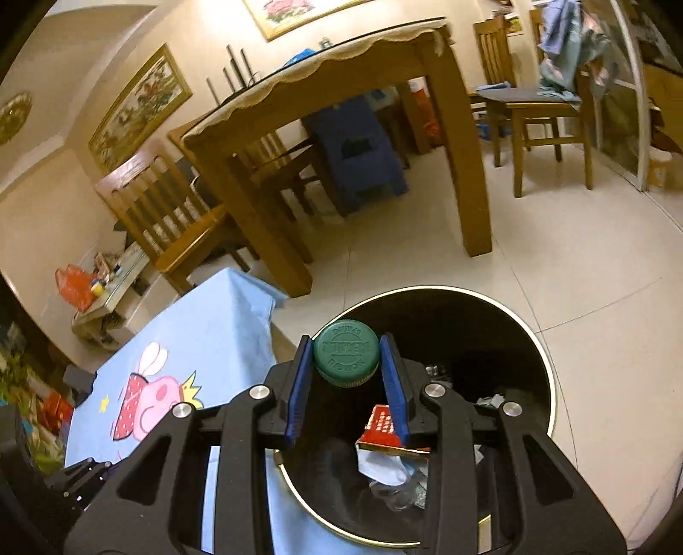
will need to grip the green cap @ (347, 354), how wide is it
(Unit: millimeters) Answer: 29 mm.
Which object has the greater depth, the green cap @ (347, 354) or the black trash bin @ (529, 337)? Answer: The black trash bin.
